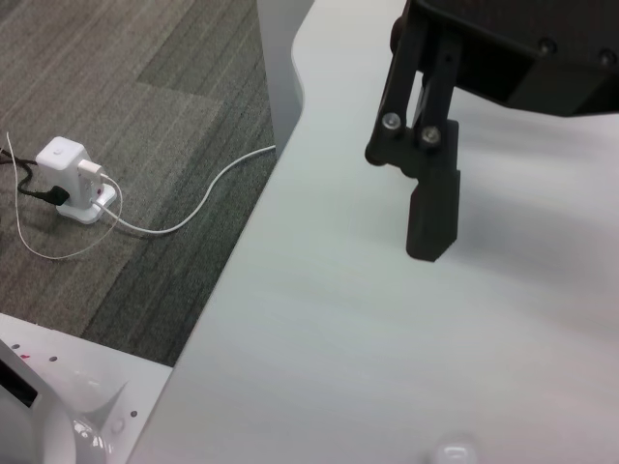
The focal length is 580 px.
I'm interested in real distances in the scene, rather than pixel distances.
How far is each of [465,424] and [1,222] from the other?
1257 mm

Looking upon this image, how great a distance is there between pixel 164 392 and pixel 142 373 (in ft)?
1.874

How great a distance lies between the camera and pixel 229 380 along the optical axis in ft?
0.717

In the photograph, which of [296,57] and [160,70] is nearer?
[296,57]

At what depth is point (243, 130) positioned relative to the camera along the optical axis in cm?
137.3

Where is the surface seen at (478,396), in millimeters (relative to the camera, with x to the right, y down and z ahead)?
(58, 59, 212)

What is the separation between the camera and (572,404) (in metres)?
0.210

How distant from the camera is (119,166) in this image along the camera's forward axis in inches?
51.81

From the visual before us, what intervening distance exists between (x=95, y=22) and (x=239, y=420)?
1.664 meters

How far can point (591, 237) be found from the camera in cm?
25.1

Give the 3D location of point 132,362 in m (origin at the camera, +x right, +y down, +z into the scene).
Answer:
(-0.237, 0.166, 0.761)

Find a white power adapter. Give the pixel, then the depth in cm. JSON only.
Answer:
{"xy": [71, 174], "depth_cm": 109.8}

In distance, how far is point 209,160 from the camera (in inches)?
51.91

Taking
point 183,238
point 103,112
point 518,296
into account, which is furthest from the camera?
point 103,112

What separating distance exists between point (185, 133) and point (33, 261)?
1.414 feet

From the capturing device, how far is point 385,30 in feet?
1.107

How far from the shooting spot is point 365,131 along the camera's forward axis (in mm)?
291

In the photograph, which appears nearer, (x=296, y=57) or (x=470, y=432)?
(x=470, y=432)
